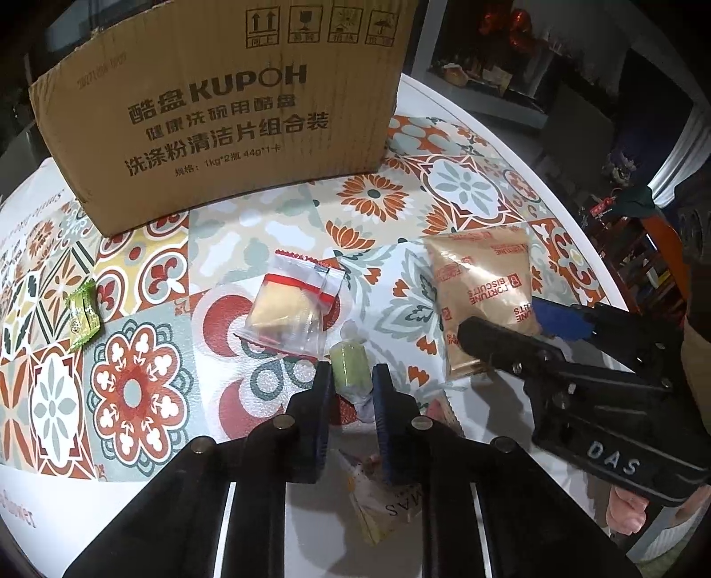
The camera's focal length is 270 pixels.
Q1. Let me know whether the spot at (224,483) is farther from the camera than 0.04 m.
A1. yes

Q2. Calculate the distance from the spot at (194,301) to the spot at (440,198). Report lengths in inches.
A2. 7.5 in

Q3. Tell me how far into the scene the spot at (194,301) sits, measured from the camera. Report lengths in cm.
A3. 13.7 cm

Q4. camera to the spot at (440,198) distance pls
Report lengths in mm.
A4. 200 mm

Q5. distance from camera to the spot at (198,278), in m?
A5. 0.144 m

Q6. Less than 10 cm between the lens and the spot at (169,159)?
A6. no

